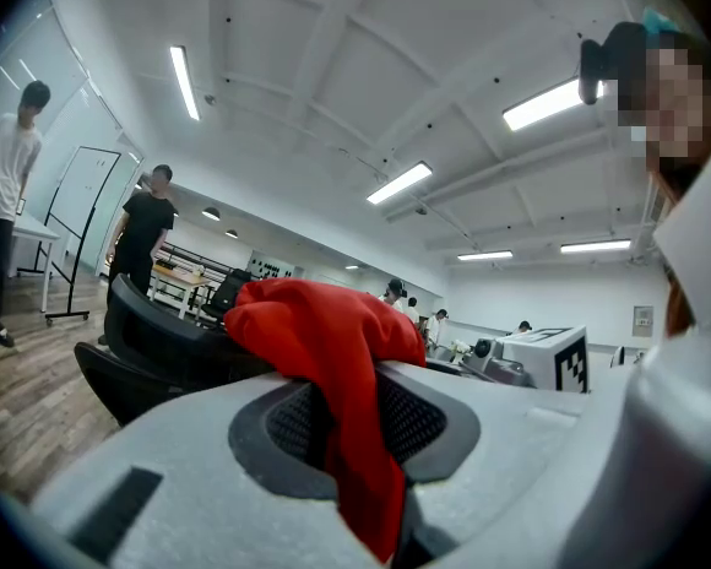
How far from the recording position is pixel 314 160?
10.724ft

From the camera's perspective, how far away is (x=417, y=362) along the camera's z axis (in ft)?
0.370

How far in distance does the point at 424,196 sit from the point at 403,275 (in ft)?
7.202

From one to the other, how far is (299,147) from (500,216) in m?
4.217

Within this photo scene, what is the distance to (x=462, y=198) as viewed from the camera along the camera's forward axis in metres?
3.020

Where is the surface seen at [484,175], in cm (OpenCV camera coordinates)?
(204.3, -166.4, 228.0)

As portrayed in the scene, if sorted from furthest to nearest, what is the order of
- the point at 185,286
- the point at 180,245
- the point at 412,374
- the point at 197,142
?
1. the point at 180,245
2. the point at 197,142
3. the point at 185,286
4. the point at 412,374

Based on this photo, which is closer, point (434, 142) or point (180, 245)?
point (434, 142)

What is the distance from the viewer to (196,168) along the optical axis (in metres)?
2.521

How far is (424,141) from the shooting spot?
2.291m

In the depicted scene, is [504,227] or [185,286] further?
[504,227]

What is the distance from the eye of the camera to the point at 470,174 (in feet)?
8.381

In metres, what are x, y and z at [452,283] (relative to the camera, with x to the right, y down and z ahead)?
(3.059, 0.009, 5.451)

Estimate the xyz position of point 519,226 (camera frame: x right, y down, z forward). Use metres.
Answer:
(3.404, -1.147, 3.003)

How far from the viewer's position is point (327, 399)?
85 mm

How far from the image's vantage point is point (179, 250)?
11.835ft

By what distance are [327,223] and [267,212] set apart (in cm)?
128.6

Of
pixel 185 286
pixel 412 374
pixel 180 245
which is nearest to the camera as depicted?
pixel 412 374

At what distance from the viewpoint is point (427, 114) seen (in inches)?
71.12

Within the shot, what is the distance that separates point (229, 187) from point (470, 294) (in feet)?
21.299

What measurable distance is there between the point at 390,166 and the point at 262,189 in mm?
2526

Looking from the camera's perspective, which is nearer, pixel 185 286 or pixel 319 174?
pixel 185 286

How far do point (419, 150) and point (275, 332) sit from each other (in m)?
3.426
